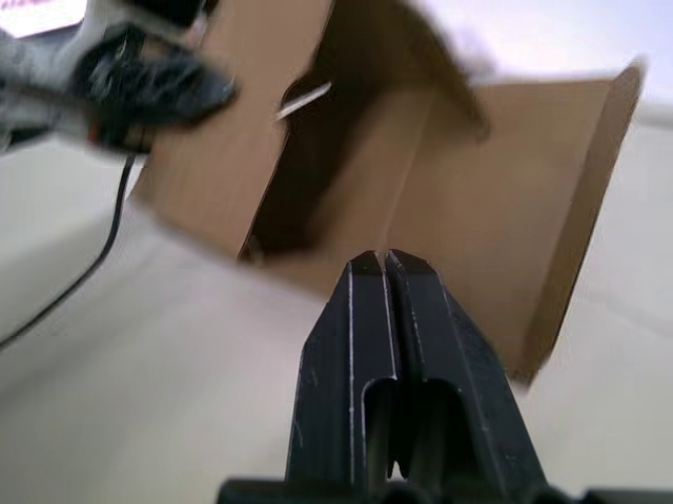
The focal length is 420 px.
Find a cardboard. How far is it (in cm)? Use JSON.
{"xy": [416, 139], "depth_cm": 14.2}
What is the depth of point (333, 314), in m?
0.07
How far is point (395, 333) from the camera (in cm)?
6.9
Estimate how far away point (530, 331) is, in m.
0.10
